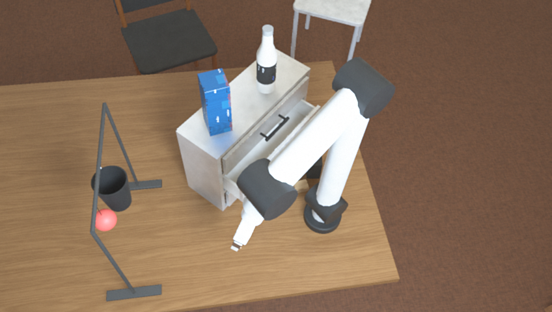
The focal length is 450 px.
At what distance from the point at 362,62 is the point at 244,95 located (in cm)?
49.6

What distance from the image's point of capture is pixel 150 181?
1.560 m

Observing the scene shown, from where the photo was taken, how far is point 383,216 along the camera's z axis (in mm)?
2460

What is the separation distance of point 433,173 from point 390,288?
0.766 m

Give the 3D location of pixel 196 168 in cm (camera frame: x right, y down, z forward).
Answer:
(-24.6, 3.7, 140.1)

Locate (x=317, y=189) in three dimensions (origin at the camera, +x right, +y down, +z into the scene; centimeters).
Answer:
(12.8, 10.2, 137.7)

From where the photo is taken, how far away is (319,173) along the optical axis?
1577 millimetres

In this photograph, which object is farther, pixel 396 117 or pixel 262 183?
pixel 396 117

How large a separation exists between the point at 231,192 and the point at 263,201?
0.481m

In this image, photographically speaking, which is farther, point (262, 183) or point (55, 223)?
point (55, 223)

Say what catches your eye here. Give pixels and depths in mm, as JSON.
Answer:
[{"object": "cup", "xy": [111, 185], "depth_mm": 1162}, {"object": "block", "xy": [301, 186], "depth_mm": 1562}, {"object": "ball", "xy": [105, 220], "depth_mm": 1077}, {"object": "box", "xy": [215, 101], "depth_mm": 1191}]

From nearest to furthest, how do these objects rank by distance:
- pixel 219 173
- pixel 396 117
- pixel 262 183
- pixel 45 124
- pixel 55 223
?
pixel 262 183 → pixel 219 173 → pixel 55 223 → pixel 45 124 → pixel 396 117

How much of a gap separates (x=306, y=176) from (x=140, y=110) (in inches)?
27.48

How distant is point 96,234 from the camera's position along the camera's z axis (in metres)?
1.003

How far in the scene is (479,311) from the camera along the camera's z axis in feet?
7.185

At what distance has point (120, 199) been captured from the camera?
1.110m

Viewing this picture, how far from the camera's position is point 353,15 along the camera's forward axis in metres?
2.692

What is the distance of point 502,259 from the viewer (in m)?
2.349
